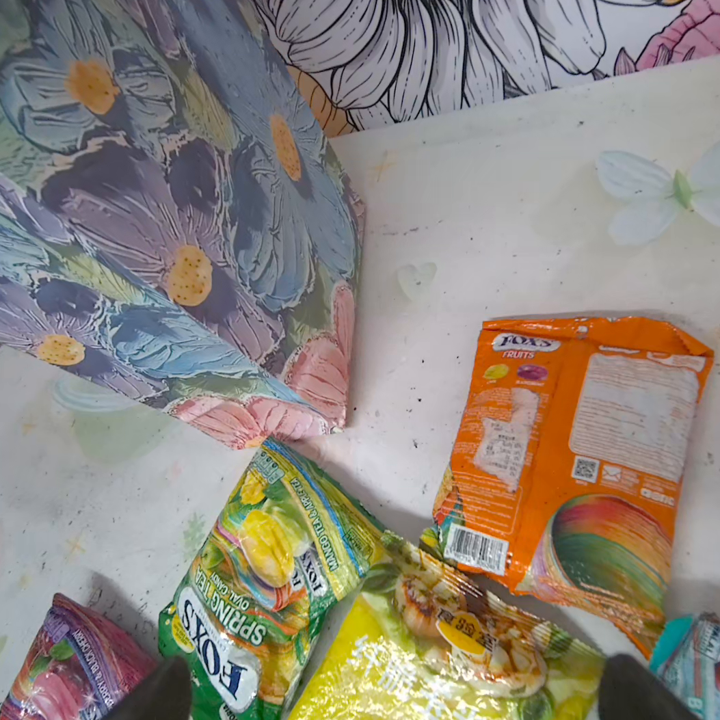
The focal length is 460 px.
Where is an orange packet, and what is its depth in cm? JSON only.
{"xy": [561, 489], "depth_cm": 23.6}
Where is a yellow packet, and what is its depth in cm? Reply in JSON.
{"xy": [446, 700], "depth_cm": 22.2}
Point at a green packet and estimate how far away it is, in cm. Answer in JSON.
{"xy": [287, 555], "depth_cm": 28.4}
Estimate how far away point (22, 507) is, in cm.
45.4
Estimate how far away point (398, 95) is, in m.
0.44
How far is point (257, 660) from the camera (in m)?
0.27
